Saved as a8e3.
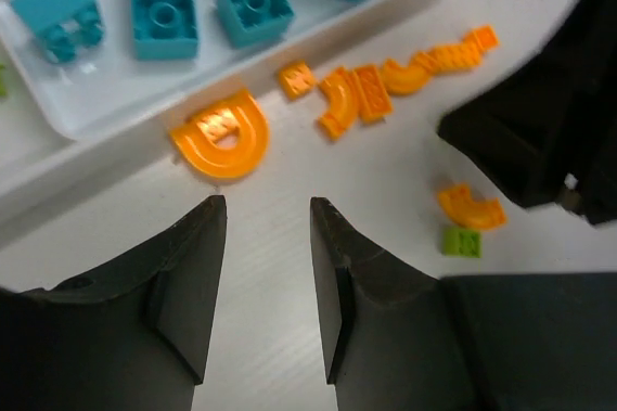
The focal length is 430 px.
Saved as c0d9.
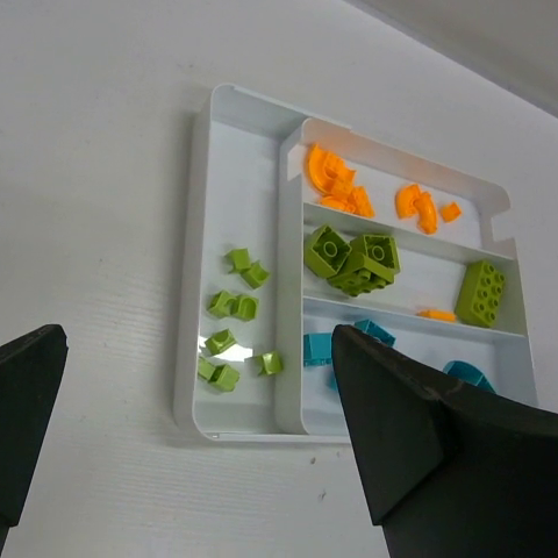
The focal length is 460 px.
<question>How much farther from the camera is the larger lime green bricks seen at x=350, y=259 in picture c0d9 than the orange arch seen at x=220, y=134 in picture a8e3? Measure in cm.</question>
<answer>15.4 centimeters</answer>
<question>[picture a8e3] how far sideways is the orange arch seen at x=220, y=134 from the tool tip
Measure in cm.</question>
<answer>3.0 centimeters to the left</answer>
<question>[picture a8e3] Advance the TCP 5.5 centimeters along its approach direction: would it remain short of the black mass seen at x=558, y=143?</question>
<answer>no</answer>
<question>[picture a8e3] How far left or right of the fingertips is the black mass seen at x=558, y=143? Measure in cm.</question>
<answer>10.9 centimeters to the right</answer>
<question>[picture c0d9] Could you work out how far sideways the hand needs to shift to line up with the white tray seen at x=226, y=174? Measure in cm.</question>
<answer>1.0 centimeters to the right</answer>
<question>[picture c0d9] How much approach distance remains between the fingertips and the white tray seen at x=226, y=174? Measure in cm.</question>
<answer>23.2 centimeters</answer>
